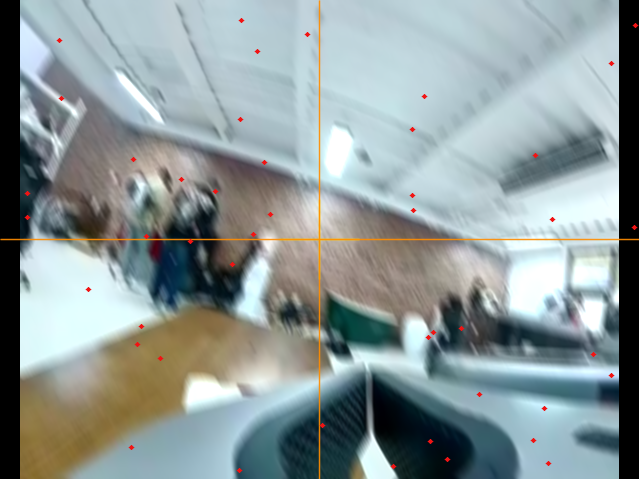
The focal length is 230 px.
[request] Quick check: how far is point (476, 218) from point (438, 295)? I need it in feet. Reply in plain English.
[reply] It comes to 5.5 ft.
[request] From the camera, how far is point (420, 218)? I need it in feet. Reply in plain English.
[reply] About 13.6 ft from the camera.
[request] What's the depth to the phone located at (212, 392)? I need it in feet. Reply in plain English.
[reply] That's 1.1 ft.
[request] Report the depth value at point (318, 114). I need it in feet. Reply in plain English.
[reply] The depth is 9.4 ft.
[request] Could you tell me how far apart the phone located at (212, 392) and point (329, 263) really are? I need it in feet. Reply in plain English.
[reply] Around 12.1 ft, point to point.
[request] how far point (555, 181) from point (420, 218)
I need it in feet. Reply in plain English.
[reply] 8.5 ft or so.
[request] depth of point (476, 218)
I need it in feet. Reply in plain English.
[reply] Depth: 11.8 ft.
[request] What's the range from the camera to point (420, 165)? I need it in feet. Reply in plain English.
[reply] Roughly 9.1 ft.
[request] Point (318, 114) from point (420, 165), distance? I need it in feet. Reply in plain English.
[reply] They're about 4.9 ft apart.
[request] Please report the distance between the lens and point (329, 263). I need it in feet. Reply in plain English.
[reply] Close to 13.1 ft.
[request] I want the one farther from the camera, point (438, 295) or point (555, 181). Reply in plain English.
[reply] Farther: point (438, 295)
